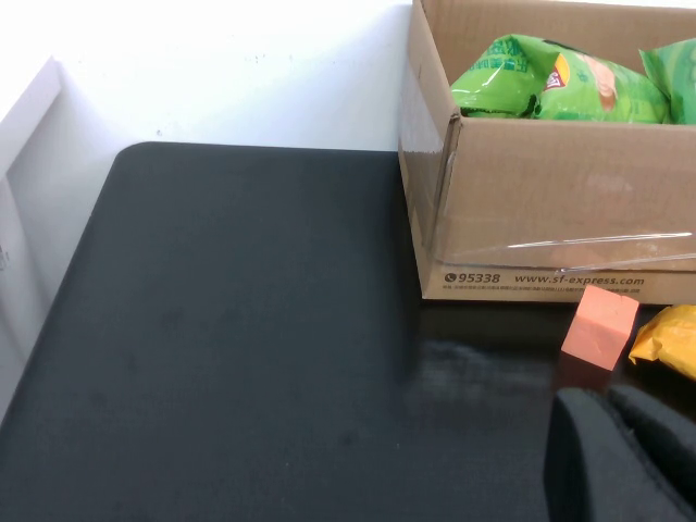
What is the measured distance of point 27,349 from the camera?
0.678 meters

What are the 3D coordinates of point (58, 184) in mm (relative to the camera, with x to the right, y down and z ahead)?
(-301, -90, 697)

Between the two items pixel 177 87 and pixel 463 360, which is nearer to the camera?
pixel 463 360

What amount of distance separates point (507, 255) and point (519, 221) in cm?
3.1

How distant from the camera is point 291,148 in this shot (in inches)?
26.49

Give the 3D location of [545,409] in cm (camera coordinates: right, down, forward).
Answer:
(13.1, 9.1, 42.9)

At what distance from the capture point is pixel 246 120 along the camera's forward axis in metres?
0.655

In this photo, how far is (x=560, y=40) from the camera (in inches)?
23.16

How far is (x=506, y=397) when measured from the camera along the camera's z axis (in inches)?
17.12

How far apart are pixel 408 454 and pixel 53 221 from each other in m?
0.513

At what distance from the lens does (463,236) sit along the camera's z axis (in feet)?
1.491

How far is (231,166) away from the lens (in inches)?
25.19

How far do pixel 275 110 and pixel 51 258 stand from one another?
0.324 m

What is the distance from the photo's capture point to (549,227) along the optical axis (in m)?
0.449

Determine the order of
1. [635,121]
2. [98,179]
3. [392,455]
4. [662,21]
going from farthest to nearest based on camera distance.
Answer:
[98,179] > [662,21] > [635,121] > [392,455]

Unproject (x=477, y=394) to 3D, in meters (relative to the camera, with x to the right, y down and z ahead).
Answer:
(0.089, 0.082, 0.436)

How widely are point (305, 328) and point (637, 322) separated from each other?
9.87 inches

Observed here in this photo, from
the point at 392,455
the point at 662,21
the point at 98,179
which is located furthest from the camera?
the point at 98,179

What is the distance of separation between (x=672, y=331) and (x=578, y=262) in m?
0.077

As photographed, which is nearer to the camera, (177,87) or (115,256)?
(115,256)

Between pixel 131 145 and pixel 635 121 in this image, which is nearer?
pixel 635 121

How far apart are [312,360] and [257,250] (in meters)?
0.130

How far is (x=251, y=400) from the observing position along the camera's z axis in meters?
0.421
